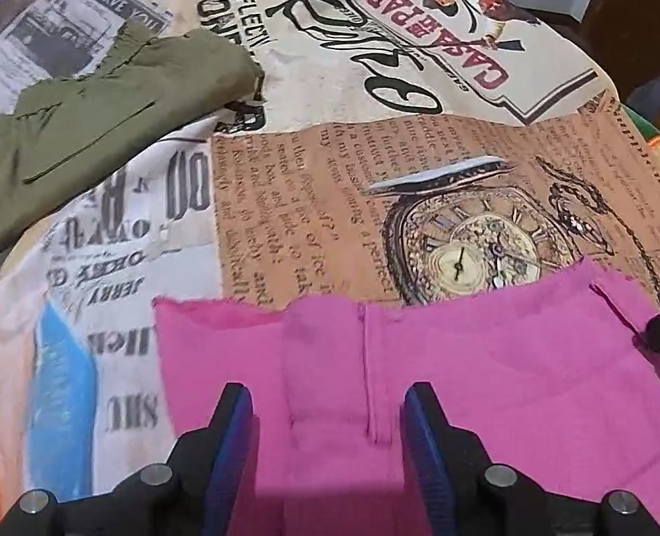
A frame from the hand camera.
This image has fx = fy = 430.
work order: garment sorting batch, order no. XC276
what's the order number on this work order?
the order number is XC276.
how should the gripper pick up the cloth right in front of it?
pinch a raised fold gently
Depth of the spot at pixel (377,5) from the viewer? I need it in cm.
43.3
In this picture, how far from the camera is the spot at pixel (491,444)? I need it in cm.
14.2
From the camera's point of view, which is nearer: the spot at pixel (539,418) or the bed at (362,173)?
spot at pixel (539,418)
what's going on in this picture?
a dark two-fingered gripper is held over a pink garment lying on a newspaper-print cloth, with a green garment off to the upper left.
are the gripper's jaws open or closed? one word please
open
